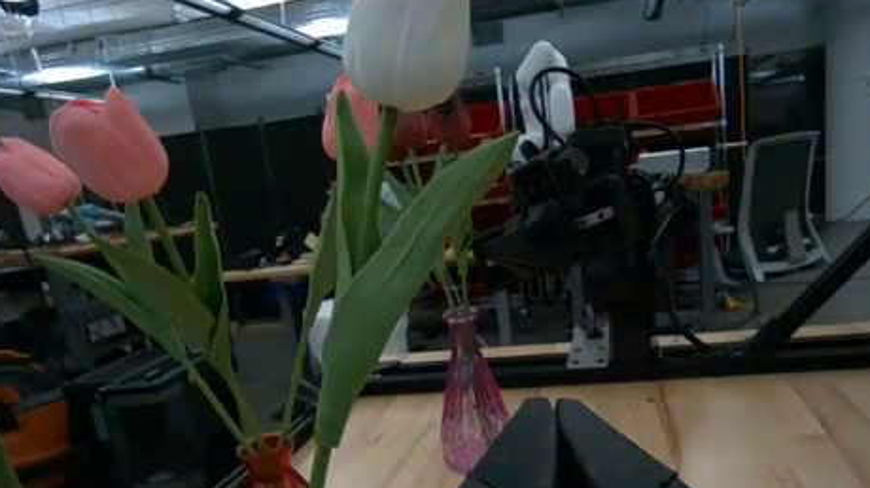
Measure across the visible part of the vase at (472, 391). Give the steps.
Real size ≈ 5.1 cm
Edges: (444, 390), (499, 392)
Size in the image = √((499 − 444)² + (392 − 390)²) = 55 px
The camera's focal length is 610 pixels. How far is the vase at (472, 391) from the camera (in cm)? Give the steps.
Depth = focal length × real size / size in the image = 610 × 5.1 / 55 = 56.6 cm
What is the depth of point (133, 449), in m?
2.252
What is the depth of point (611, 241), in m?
0.565
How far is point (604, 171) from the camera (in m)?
0.625
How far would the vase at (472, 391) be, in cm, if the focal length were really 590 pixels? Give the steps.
Depth = focal length × real size / size in the image = 590 × 5.1 / 55 = 54.7 cm
